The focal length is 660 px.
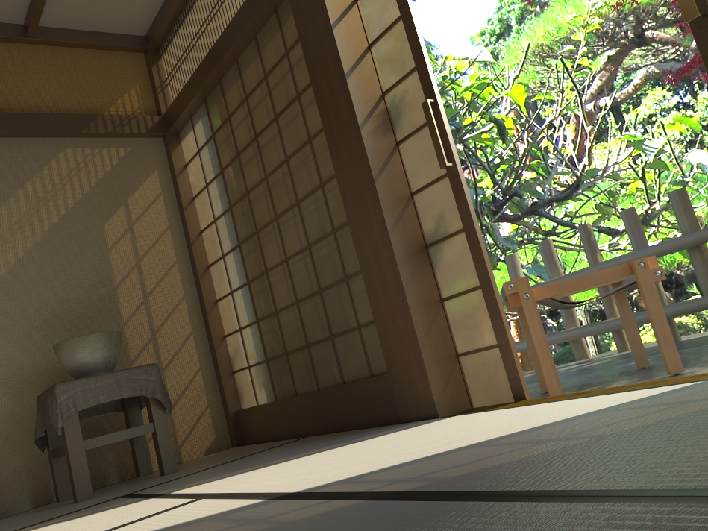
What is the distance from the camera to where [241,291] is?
167 inches

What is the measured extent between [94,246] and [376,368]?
7.11 feet

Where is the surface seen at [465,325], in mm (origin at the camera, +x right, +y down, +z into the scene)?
(480, 257, 2835)

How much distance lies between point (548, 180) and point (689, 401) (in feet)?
23.9

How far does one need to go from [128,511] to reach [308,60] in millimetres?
2124

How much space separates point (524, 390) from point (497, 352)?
7.5 inches

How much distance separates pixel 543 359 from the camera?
9.97 ft

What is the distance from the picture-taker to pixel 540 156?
8.53 m

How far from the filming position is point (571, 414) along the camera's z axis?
1.84 meters

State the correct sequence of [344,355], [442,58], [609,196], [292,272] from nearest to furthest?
[344,355] → [292,272] → [609,196] → [442,58]

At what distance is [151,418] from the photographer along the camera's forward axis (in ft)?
11.7

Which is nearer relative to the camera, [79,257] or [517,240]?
[79,257]

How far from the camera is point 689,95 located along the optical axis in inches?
300

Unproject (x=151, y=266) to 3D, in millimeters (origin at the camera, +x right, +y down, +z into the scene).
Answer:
(-1355, 7, 4443)

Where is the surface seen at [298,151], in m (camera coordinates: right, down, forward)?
(-0.29, -0.61, 3.52)

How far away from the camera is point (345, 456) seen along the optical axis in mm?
2237

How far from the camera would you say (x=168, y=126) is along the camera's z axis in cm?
466

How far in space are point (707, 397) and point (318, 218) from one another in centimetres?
223

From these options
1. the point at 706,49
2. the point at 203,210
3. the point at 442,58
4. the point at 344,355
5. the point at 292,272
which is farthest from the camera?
the point at 442,58

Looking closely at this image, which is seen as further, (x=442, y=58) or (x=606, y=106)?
(x=442, y=58)

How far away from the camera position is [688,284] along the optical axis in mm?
7660

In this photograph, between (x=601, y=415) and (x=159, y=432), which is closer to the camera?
(x=601, y=415)

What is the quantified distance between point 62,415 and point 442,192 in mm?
2147
